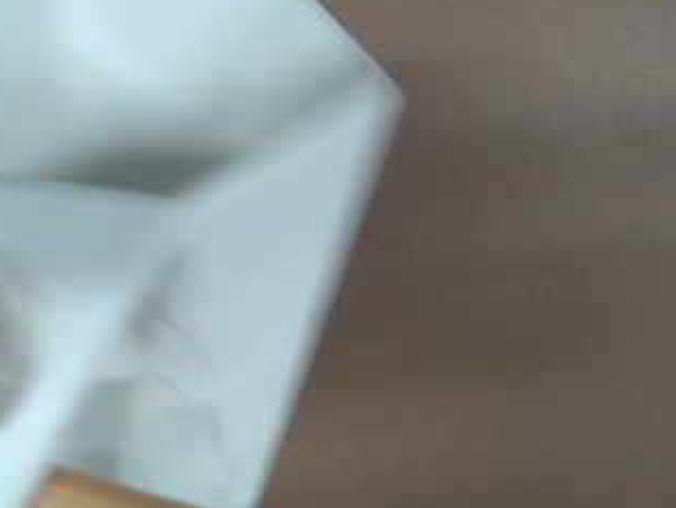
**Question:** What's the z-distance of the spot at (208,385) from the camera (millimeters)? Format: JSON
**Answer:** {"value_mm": 132}

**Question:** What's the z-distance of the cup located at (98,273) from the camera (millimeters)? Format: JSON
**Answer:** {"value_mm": 103}

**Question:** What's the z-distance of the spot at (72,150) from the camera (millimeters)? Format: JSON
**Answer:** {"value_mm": 169}

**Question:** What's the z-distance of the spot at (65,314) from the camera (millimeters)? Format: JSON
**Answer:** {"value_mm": 100}

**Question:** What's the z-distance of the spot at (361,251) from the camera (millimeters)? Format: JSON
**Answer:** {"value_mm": 371}

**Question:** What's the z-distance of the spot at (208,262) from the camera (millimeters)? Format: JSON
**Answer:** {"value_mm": 123}

